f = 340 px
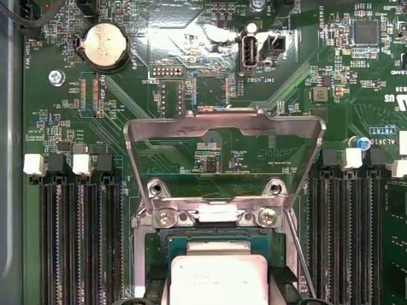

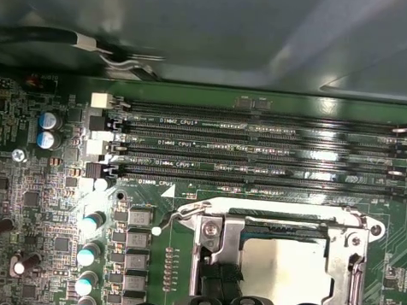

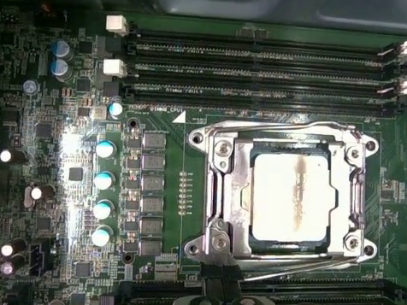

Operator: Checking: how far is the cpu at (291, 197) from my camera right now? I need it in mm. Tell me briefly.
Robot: Maybe 171 millimeters.
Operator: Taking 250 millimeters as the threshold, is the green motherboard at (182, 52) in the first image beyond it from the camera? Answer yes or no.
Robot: no
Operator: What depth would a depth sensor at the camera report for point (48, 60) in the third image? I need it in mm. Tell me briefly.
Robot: Maybe 166 millimeters.
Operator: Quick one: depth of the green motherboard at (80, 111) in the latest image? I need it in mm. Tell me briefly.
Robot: 167 millimeters.
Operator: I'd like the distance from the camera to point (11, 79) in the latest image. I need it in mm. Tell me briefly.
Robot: I'd estimate 164 millimeters.
